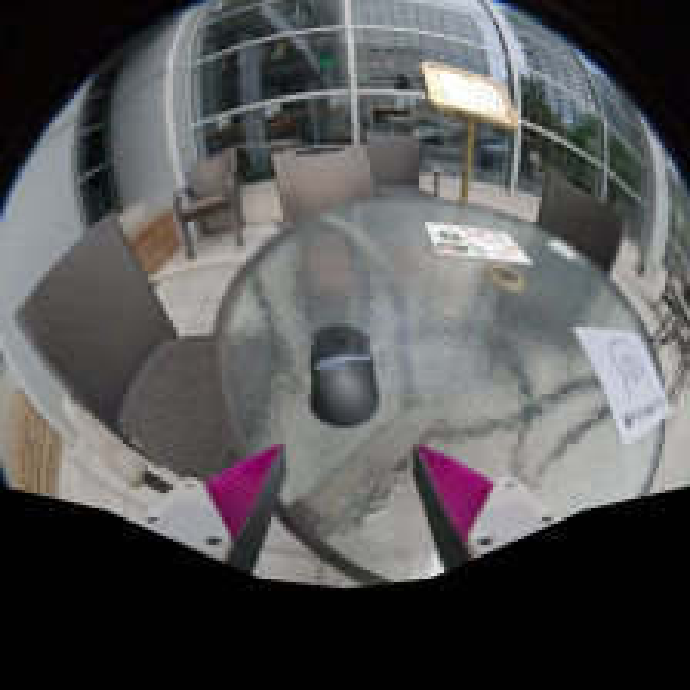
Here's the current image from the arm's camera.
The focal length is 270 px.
**Question:** What's the dark grey computer mouse's width? Report lengths in cm.
**Answer:** 6

**Question:** How far back from the lens is the dark grey computer mouse? Report lengths in cm.
**Answer:** 23

